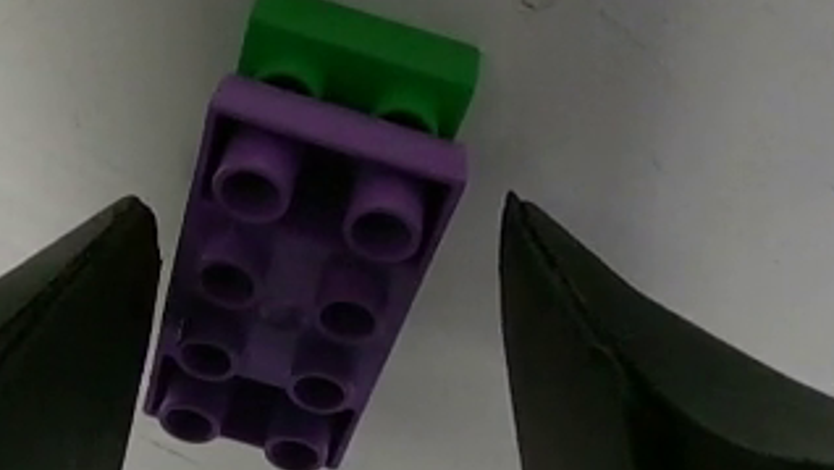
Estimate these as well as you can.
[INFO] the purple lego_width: 3.1 centimetres.
